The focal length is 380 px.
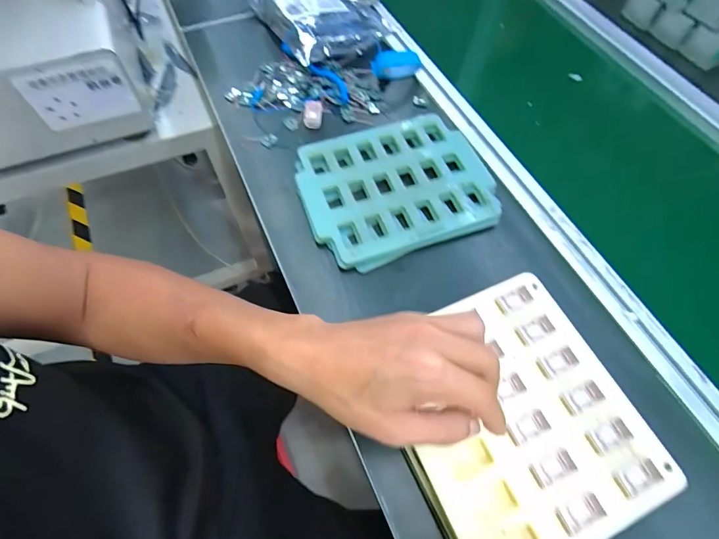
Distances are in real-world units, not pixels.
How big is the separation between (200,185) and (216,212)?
103 millimetres

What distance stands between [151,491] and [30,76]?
51.5 centimetres

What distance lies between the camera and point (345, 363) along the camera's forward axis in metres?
0.229

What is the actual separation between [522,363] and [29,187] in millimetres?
765

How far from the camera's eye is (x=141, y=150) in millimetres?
621

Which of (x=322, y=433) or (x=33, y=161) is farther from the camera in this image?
(x=322, y=433)

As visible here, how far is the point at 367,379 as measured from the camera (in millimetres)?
220

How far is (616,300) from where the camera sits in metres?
0.415

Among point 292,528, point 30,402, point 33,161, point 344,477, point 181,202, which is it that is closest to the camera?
point 30,402

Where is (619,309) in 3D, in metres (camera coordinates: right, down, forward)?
(0.282, 0.043, 0.412)

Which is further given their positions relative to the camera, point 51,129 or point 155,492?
point 51,129

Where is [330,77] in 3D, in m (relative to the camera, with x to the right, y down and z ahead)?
(-0.043, -0.283, 0.561)

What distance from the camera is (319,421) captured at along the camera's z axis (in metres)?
0.975

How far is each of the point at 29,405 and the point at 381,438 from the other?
0.701ft

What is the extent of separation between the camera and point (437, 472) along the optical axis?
0.290 meters

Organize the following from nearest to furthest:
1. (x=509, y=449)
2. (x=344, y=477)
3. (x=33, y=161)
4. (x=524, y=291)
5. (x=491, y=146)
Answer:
(x=509, y=449), (x=524, y=291), (x=491, y=146), (x=33, y=161), (x=344, y=477)

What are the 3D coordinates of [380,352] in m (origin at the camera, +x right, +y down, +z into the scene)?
(0.012, 0.049, 0.225)

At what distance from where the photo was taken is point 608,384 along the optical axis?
31.9cm

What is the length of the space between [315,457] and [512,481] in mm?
781

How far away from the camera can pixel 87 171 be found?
62.2cm

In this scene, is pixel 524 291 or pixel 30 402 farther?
pixel 524 291

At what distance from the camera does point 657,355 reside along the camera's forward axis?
39.1 cm

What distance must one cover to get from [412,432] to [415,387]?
0.116 feet
